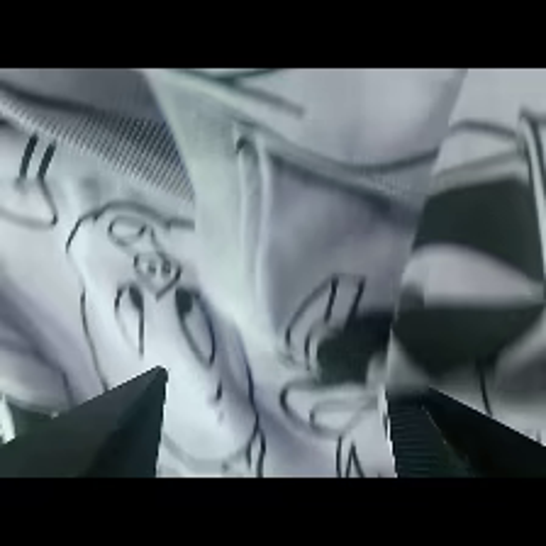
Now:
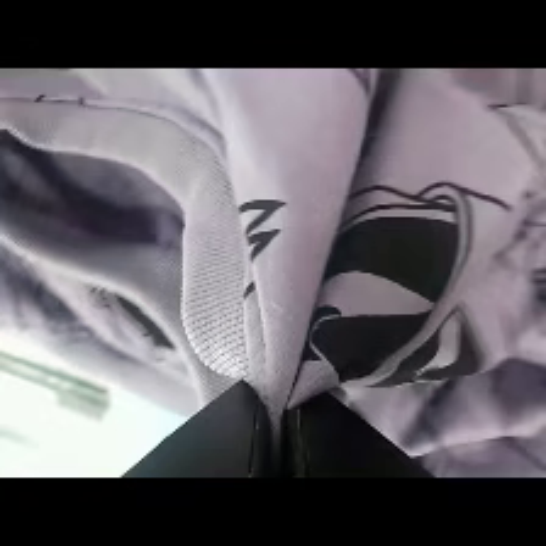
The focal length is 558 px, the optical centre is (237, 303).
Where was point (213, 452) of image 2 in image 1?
on the gripper
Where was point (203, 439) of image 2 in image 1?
on the gripper
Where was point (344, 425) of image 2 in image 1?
on the gripper
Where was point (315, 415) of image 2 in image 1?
on the gripper
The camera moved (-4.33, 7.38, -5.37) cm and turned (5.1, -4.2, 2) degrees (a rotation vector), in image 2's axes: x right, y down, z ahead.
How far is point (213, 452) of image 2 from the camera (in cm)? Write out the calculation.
In image 1: it moves with the camera, so can't triangulate
Estimated depth ≈ 10.8 cm
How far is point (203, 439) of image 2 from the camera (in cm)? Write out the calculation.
In image 1: it moves with the camera, so can't triangulate
Estimated depth ≈ 11.4 cm
